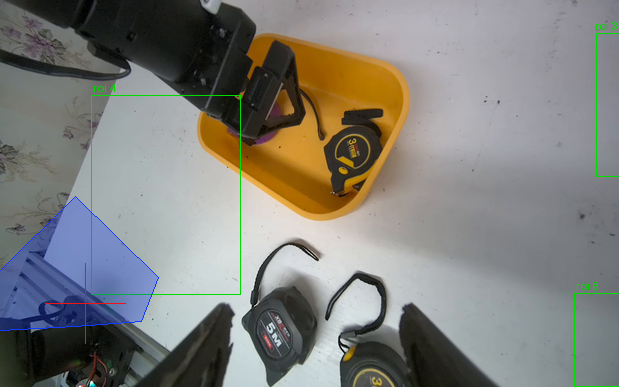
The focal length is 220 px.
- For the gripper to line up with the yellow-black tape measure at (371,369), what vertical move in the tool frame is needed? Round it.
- 0.12 meters down in the tool frame.
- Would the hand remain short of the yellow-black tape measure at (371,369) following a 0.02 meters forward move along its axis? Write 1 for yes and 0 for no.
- 1
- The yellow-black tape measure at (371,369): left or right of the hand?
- Pretty sure it's right.
